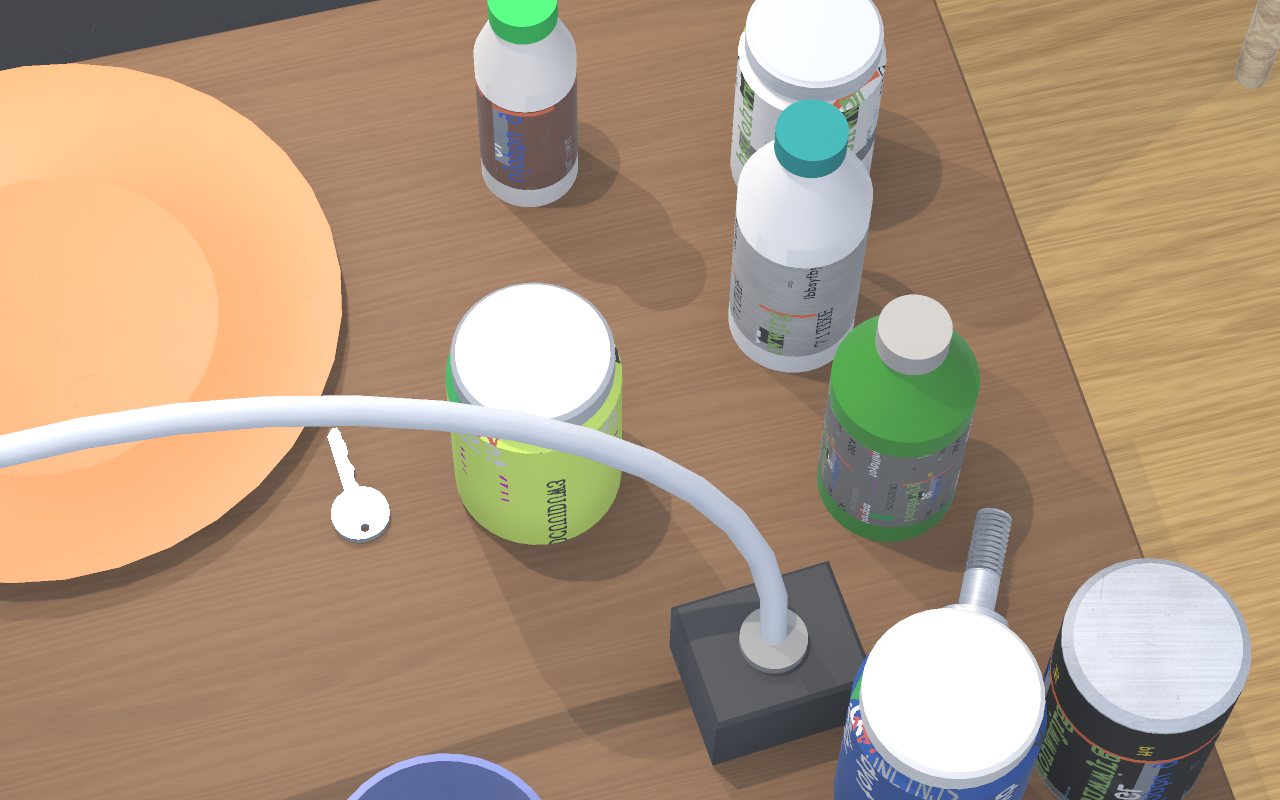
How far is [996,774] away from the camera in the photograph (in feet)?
3.590

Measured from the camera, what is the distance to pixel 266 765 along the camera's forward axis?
121.2cm

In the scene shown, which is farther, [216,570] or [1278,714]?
[1278,714]

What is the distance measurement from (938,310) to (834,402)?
0.210 feet

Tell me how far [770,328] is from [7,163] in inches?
14.44

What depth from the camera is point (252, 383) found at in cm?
128.5

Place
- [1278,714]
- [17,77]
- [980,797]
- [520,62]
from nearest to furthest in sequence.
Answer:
[980,797] → [520,62] → [17,77] → [1278,714]

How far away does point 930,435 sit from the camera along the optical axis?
3.866 ft

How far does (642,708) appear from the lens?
122.5 cm

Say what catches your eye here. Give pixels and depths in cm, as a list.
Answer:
- jar (943, 713): 109.9 cm

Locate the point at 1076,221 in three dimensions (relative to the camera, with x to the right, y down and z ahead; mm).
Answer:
(348, -142, 2305)

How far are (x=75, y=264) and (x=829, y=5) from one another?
0.363m

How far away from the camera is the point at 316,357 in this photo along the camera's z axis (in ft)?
4.224

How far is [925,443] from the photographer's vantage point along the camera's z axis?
3.875ft

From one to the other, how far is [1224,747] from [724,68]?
0.911 meters

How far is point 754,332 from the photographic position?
1.282 m

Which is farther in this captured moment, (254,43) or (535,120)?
(254,43)

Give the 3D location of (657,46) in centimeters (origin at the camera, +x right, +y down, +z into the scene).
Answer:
(0.8, -16.9, 138.5)
